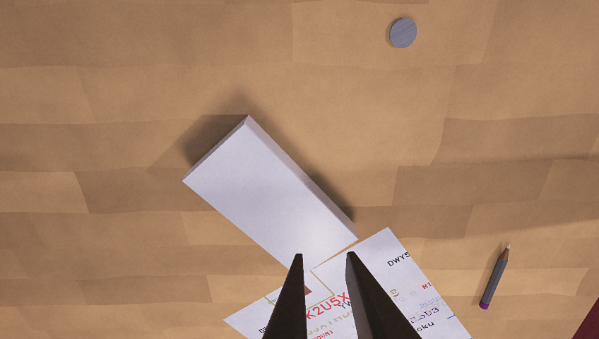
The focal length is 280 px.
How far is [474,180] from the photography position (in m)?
0.238

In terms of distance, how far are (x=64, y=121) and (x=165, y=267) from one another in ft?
0.509

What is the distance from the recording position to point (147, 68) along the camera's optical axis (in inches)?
7.64

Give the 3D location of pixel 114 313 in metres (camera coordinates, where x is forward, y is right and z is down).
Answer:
(0.302, -0.203, 0.158)

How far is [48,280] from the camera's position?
0.916ft

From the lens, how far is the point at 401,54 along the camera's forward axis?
0.193 m

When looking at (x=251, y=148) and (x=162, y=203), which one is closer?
(x=251, y=148)

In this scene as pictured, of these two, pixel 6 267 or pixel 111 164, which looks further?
pixel 6 267

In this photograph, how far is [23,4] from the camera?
0.176 metres

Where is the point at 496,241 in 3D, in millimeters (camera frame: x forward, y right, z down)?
(267, 190, 69)

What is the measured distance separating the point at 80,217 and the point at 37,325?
174mm

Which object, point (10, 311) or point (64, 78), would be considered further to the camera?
point (10, 311)

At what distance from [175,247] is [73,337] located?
0.192 meters

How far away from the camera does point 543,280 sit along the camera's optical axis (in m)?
0.291

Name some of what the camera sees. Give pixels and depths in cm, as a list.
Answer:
- box [270, 198]: 21.5 cm
- coin [402, 32]: 18.5 cm
- pencil [494, 278]: 28.0 cm

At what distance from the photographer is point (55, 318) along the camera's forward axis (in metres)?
0.304

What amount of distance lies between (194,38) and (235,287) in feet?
0.770

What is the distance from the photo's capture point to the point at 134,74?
0.196 metres
